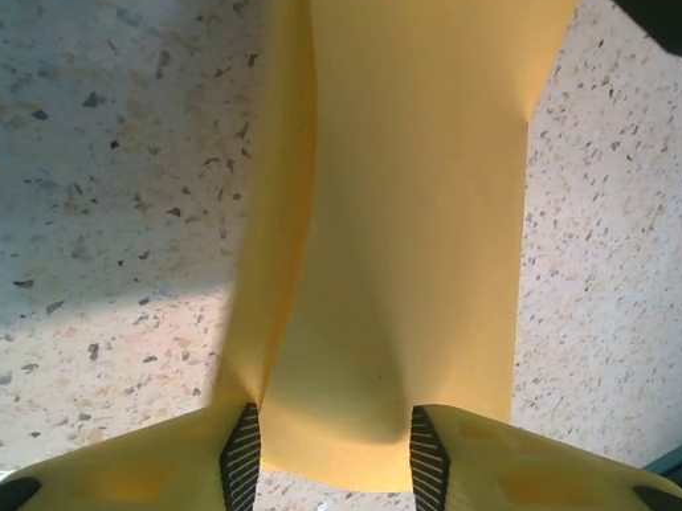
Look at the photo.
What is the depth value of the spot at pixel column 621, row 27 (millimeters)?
148
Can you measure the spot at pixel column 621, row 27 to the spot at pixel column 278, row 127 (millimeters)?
110
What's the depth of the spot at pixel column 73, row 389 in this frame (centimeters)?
11.2
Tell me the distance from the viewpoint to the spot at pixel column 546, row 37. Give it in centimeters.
13.4
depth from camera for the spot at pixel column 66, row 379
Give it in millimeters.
110
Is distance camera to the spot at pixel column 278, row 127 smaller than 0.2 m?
yes
